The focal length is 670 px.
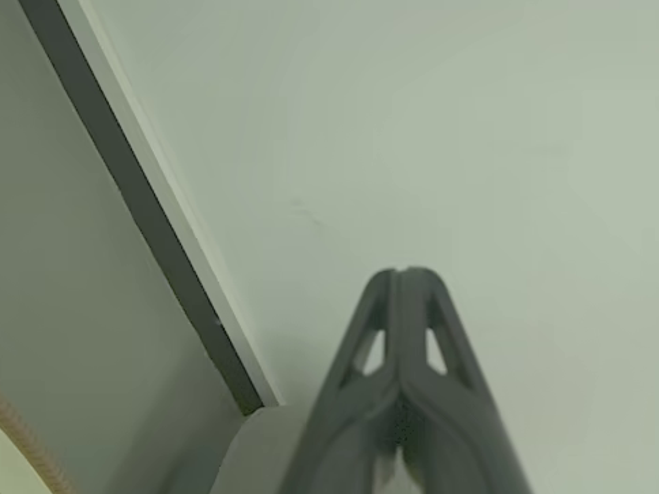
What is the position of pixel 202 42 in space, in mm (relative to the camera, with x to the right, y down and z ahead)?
(-117, -193, 638)

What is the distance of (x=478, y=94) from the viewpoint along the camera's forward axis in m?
0.618

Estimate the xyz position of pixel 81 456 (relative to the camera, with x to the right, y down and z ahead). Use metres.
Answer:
(-0.252, 0.216, 0.693)

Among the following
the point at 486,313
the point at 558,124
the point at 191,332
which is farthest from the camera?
the point at 191,332

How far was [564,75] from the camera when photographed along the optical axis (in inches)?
23.40

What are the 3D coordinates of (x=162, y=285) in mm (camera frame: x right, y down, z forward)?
(-205, 48, 850)

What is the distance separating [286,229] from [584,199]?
0.320 metres

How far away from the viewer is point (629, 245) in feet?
2.204

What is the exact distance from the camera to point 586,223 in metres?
0.668

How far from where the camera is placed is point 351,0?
59.3 cm

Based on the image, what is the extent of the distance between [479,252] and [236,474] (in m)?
0.369

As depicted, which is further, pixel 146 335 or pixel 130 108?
pixel 146 335

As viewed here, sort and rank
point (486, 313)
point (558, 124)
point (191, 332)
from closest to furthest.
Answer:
point (558, 124), point (486, 313), point (191, 332)

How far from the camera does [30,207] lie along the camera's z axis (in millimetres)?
679

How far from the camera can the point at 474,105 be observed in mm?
624

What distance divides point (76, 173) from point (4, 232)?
0.120 m

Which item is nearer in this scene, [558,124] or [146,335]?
[558,124]

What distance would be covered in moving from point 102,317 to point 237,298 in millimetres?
151

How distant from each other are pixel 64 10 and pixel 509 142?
0.444 m

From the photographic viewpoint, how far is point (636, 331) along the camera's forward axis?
69.5 centimetres

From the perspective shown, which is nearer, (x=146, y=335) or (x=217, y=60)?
(x=217, y=60)

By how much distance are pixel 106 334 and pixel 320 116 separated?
34.6 cm

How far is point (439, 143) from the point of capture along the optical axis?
2.137 ft
